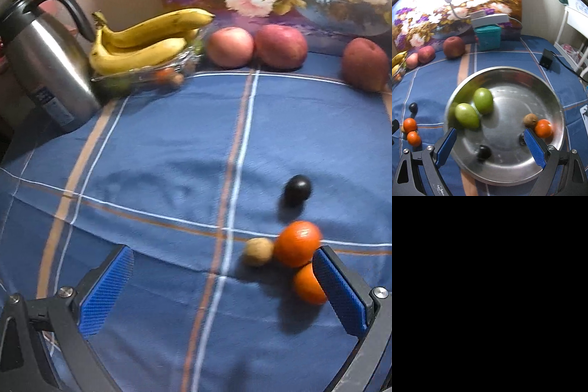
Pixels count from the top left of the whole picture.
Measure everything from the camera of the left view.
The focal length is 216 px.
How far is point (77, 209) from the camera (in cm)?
23.0
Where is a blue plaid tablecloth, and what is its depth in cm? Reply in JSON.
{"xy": [165, 153], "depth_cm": 24.0}
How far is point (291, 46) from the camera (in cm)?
23.5
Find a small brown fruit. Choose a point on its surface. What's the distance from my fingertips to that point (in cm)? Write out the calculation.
Where the fingertips would meet: at (219, 238), depth ≈ 13.1 cm
Small brown fruit: at (258, 251), depth ≈ 15.9 cm
Ahead = object depth - fingertip depth = 15.9 - 13.1 = 2.8 cm
Right of the fingertips ≈ 2.9 cm
Down from the fingertips ≈ 1.9 cm
Total distance = √(ahead² + right² + down²) = √(2.8² + 2.9² + 1.9²) = 4.5 cm
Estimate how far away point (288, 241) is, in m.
0.149
